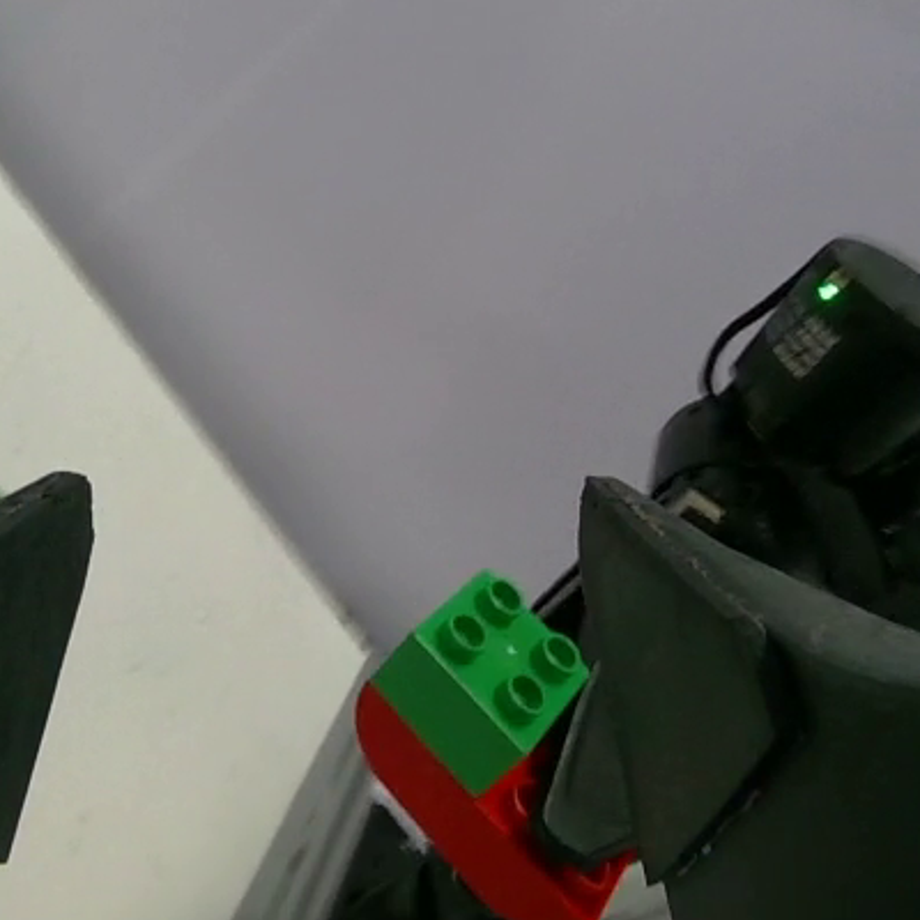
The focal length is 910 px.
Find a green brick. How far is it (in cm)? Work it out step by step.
Pixel: (484, 677)
Opposite edges: (424, 621), (542, 738)
Size in pixels = √((542 - 424)² + (738 - 621)²) = 166 px
Real size ≈ 3.2 cm
Depth = focal length × real size / size in pixels = 910 × 3.2 / 166 = 17.5 cm
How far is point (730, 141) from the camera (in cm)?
66.6
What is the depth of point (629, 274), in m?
0.711
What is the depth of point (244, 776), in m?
0.586
